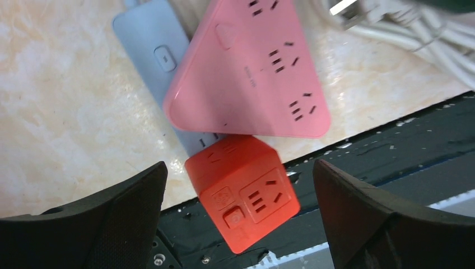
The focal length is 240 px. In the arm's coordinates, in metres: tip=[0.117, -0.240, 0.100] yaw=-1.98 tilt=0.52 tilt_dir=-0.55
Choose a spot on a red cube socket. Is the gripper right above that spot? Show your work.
Red cube socket: at (236, 171)
Where the gripper would land: (240, 158)
Error right in the image ≈ -0.003 m
Error up in the image ≈ -0.005 m
Image right, in the arm's axes = (cos(yaw), sin(yaw)) = (cos(-1.98), sin(-1.98)) = (-0.398, -0.917)
Image up, in the arm's axes = (-sin(yaw), cos(yaw)) = (0.917, -0.398)
Move = error right · image right + error up · image up = -0.003 · (-0.398, -0.917) + (-0.005) · (0.917, -0.398) = (-0.003, 0.005) m
New position = tip + move = (0.117, -0.240) + (-0.003, 0.005) = (0.114, -0.235) m
Length of the move = √((-0.003)² + 0.005²) = 0.006 m
Lined up (within 0.02 m)? 0.006 < 0.02, so yes
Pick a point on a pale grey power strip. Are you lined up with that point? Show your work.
Pale grey power strip: at (150, 35)
Where the gripper would land: (240, 158)
Error right in the image ≈ -0.059 m
Error up in the image ≈ 0.077 m
Image right, in the arm's axes = (cos(yaw), sin(yaw)) = (cos(-1.98), sin(-1.98)) = (-0.398, -0.917)
Image up, in the arm's axes = (-sin(yaw), cos(yaw)) = (0.917, -0.398)
Move = error right · image right + error up · image up = -0.059 · (-0.398, -0.917) + 0.077 · (0.917, -0.398) = (0.094, 0.023) m
New position = tip + move = (0.117, -0.240) + (0.094, 0.023) = (0.211, -0.217) m
Length of the move = √(0.094² + 0.023²) = 0.097 m
Lined up (within 0.02 m)? 0.097 ≥ 0.02, so no
